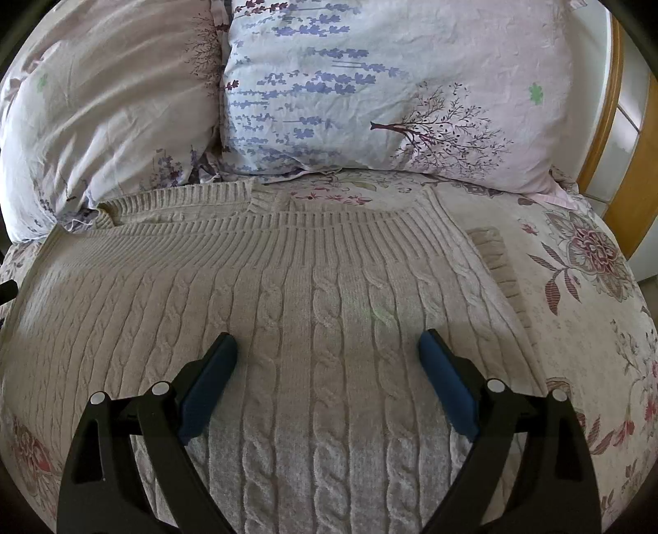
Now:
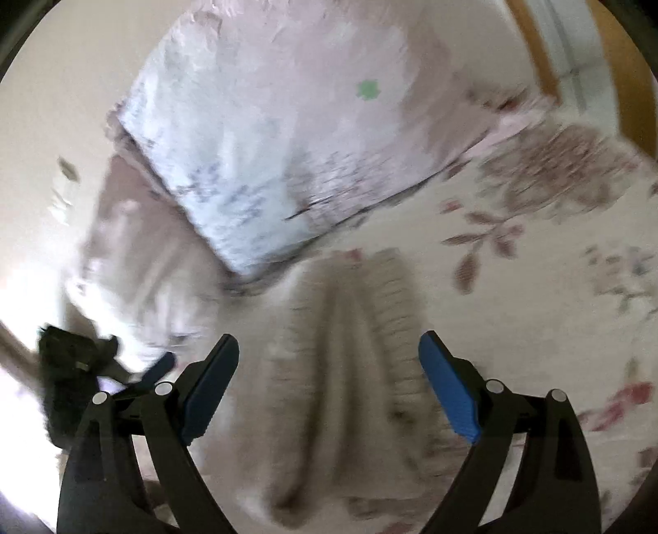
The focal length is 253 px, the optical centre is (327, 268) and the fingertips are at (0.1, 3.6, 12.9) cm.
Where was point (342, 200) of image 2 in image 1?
[441, 152]
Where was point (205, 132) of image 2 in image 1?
out of view
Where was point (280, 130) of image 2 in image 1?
[456, 45]
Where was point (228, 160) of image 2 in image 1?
[371, 15]
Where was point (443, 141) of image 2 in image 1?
[537, 175]
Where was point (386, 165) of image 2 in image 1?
[500, 155]
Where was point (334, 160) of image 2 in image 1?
[472, 112]
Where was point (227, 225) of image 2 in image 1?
[288, 79]
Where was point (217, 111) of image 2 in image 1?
out of view
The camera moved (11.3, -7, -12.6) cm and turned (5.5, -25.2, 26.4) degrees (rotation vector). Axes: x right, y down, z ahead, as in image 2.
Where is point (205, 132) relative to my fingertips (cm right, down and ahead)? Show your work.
In image 1: out of view, so can't triangulate
Estimated depth ~ 23.8 cm
Right of the camera ~ -14.1 cm
Down from the camera ~ -15.8 cm
From the fingertips = (right, down, depth) - fingertips = (-14.1, -15.8, 23.8) - (0.1, 3.6, 12.9) = (-14.2, -19.4, 10.9) cm
If I closed now, would that point be between the fingertips? no
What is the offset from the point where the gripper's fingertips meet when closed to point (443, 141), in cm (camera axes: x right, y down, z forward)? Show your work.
In image 1: (537, 175)
Lens distortion: too large to triangulate
Estimated depth ~ 23.5 cm
Right of the camera ~ 13.0 cm
Down from the camera ~ -14.2 cm
From the fingertips = (right, down, depth) - fingertips = (13.0, -14.2, 23.5) - (0.1, 3.6, 12.9) = (12.9, -17.8, 10.6) cm
If I closed now, would that point be between the fingertips? no
